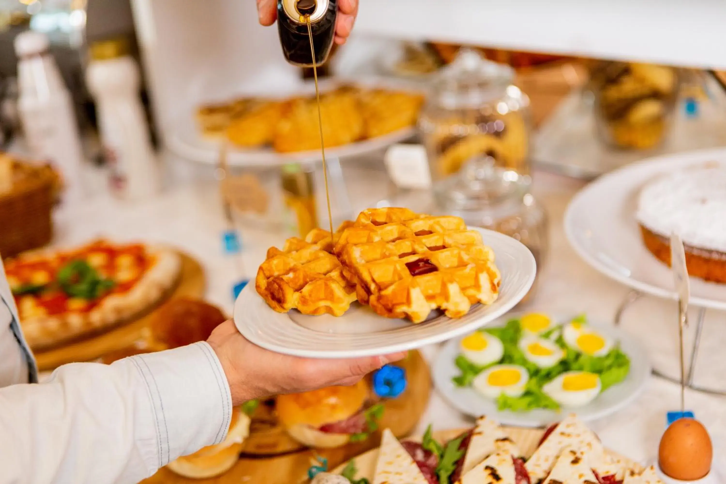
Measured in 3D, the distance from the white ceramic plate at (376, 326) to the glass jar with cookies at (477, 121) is 603 millimetres.
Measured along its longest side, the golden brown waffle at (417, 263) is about 138 millimetres.
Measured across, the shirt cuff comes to 67 millimetres.
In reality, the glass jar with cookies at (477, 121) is 146 millimetres wide.
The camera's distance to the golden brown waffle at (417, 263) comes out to 916 millimetres.
